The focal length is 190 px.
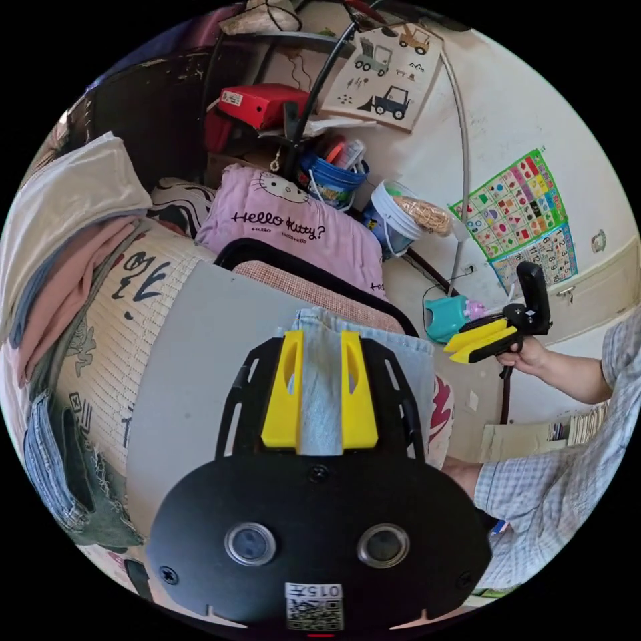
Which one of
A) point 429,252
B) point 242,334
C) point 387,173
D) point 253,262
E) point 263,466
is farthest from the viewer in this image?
point 429,252

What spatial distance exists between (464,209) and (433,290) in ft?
2.371

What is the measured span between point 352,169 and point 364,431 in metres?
1.019

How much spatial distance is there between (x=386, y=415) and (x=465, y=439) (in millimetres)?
2034

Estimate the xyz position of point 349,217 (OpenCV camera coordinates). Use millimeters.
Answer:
(129, -550, 846)

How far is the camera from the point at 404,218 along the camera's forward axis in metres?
0.744

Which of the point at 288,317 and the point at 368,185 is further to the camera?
the point at 368,185

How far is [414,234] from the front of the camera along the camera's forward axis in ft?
2.694

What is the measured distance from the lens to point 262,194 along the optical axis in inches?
22.35

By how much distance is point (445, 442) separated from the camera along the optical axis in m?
0.356

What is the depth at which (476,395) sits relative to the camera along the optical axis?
1.435 m

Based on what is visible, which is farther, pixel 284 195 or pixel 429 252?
pixel 429 252

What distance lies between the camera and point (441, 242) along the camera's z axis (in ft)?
3.613

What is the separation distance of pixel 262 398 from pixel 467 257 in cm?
161.3

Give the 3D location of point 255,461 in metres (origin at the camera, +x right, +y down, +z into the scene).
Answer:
(-0.021, 0.042, 0.047)

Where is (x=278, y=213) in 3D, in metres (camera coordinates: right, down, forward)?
(-0.170, -0.419, 0.608)

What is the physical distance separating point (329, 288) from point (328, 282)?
0.013m

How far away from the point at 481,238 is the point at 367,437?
1518 mm

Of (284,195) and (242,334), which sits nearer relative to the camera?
(242,334)

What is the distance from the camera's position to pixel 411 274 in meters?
1.334

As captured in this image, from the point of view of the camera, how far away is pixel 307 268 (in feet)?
1.140

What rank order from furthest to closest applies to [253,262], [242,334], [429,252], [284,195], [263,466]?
[429,252]
[284,195]
[253,262]
[242,334]
[263,466]

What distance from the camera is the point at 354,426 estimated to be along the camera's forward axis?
66 millimetres
